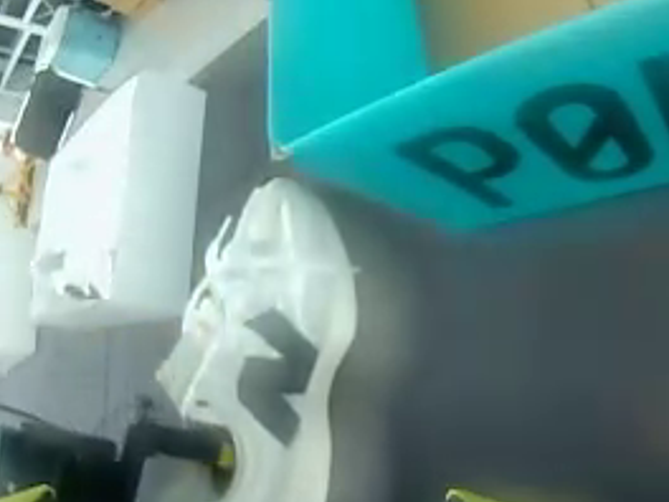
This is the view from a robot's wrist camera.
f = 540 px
<question>What's farther from the viewpoint: the spot at pixel x=363, y=493 or the spot at pixel x=191, y=270?
(A) the spot at pixel x=363, y=493
(B) the spot at pixel x=191, y=270</question>
<answer>(B) the spot at pixel x=191, y=270</answer>
<question>Range to the spot at pixel x=487, y=84?
(A) 8.1 centimetres
(B) 12.3 centimetres
(C) 18.7 centimetres</question>
<answer>(C) 18.7 centimetres</answer>
<question>what depth is the spot at pixel x=459, y=361 at
(A) 64.5 centimetres
(B) 33.8 centimetres</question>
<answer>(B) 33.8 centimetres</answer>
<question>Compute the depth of the spot at pixel x=599, y=439 in camera coordinates.
(A) 93.4 centimetres
(B) 25.9 centimetres
(C) 39.8 centimetres
(D) 60.9 centimetres</question>
<answer>(B) 25.9 centimetres</answer>
<question>camera to the spot at pixel x=226, y=100 distance pls
(A) 24.5 centimetres
(B) 38.8 centimetres
(C) 61.3 centimetres
(D) 96.9 centimetres</question>
<answer>(C) 61.3 centimetres</answer>
<question>Could you estimate how far the spot at pixel x=596, y=472 is from the camera?
(A) 14.4 centimetres
(B) 25.5 centimetres</question>
<answer>(B) 25.5 centimetres</answer>
<question>In the actual world, the spot at pixel x=459, y=361 is how far from the spot at pixel x=226, y=100?
(A) 42.6 centimetres
(B) 20.8 centimetres
(C) 29.8 centimetres</question>
<answer>(A) 42.6 centimetres</answer>
